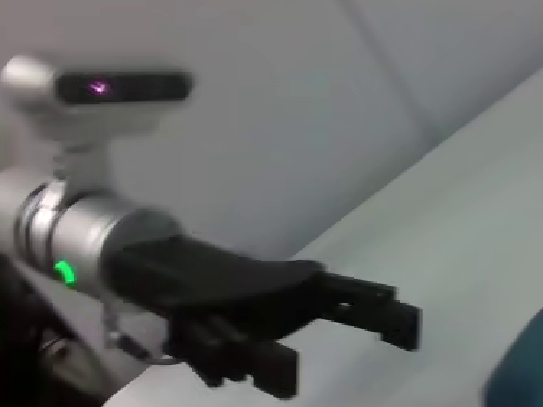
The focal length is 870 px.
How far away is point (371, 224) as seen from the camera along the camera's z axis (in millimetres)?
790

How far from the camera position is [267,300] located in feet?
1.38

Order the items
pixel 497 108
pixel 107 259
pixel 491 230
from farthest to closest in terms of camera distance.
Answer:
pixel 497 108
pixel 491 230
pixel 107 259

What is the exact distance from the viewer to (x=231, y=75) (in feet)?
2.76

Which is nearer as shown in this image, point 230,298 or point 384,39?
point 230,298

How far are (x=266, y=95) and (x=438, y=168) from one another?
181 millimetres

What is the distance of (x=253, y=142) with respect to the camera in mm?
861

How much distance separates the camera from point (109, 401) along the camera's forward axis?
825 millimetres

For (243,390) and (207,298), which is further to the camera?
(243,390)

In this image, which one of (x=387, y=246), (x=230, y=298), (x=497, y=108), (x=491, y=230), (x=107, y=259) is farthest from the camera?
(x=497, y=108)

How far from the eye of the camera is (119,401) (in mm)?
809

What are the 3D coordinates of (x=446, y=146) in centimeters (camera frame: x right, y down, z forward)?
(17.0, -5.6, 84.0)

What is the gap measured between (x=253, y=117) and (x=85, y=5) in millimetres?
180

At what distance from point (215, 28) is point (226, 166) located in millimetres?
132

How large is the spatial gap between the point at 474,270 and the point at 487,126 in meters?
0.27

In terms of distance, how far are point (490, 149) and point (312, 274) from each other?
38.1 cm

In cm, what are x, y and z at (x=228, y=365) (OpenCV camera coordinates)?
(-2.0, 7.5, 40.5)

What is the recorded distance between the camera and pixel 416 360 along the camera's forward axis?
535 mm

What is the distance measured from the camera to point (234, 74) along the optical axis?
843 mm

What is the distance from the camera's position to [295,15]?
2.763 ft

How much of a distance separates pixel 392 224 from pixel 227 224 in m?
0.19

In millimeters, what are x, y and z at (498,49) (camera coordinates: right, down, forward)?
(230, -156, 880)

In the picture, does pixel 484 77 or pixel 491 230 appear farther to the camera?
pixel 484 77
